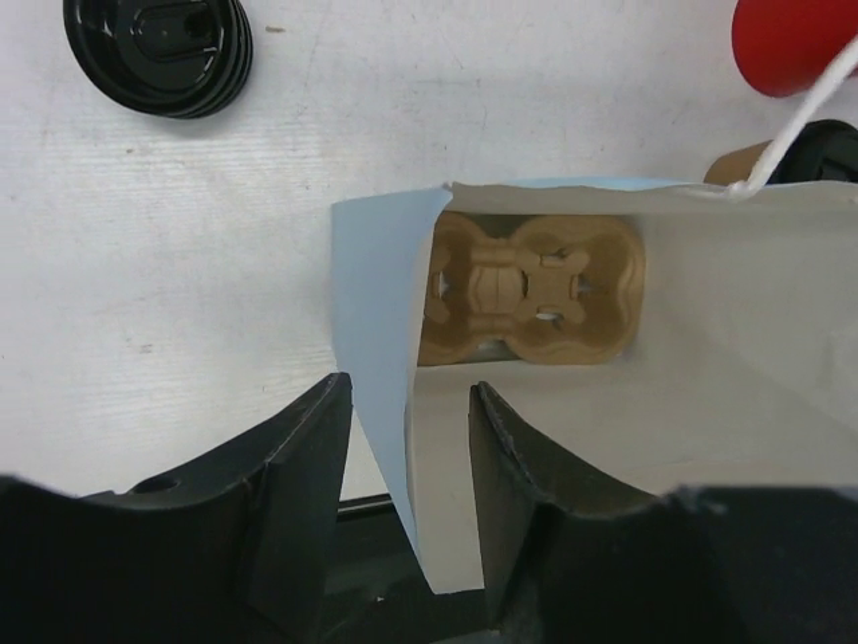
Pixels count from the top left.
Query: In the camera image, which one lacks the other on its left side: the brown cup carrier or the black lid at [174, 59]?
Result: the black lid
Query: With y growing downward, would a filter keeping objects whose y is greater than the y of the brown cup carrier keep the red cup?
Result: no
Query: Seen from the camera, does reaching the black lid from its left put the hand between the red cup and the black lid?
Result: no
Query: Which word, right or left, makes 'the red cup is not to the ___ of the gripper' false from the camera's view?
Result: right
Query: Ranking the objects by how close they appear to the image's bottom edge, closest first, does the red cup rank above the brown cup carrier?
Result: no
